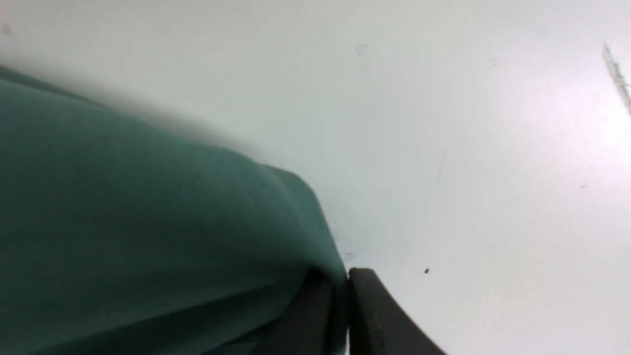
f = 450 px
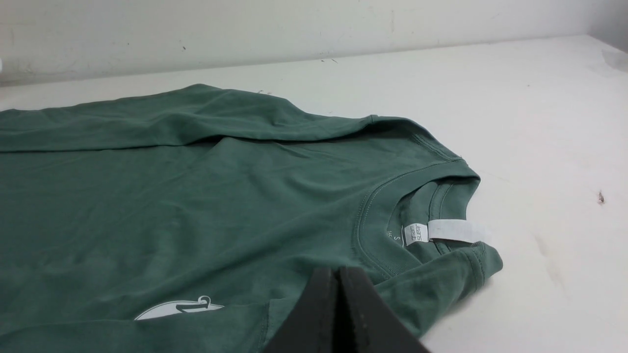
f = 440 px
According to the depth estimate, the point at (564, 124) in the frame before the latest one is 5.2 inches from the camera.
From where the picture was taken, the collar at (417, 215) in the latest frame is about 14.3 inches away.
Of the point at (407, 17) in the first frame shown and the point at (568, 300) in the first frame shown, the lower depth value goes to the point at (407, 17) in the first frame shown.
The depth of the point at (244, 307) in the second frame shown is 11.9 inches.
